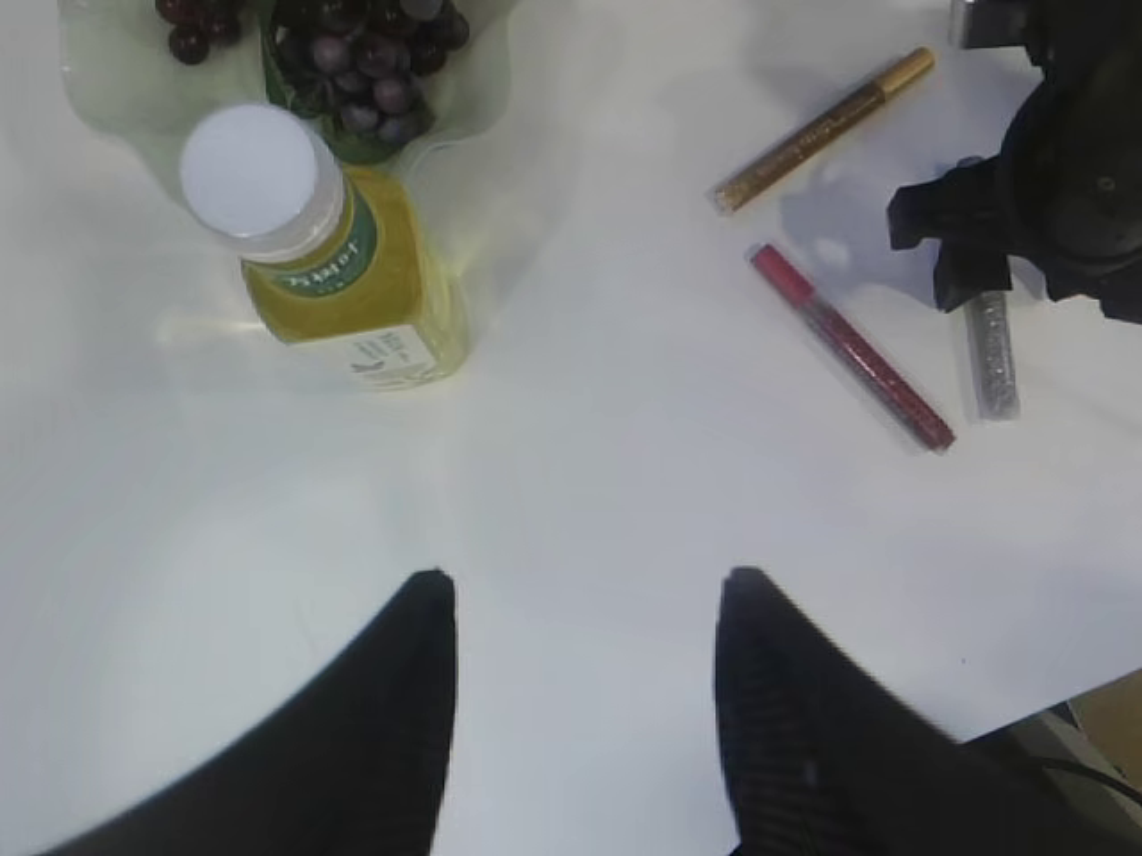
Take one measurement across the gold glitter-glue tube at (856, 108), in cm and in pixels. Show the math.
Real span ≈ 13.0 cm
Edges: (718, 204), (932, 56)
Span in the image = √((932 - 718)² + (204 - 56)²) = 260 px
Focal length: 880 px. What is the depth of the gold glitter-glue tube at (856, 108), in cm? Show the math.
Distance = focal length × real span / span in the image = 880 × 13.0 / 260 = 44.0 cm
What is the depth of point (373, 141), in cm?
43.2
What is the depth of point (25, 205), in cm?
45.1
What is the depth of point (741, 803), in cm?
10.7
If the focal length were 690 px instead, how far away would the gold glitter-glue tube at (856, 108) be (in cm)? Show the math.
Distance = focal length × real span / span in the image = 690 × 13.0 / 260 = 34.5 cm
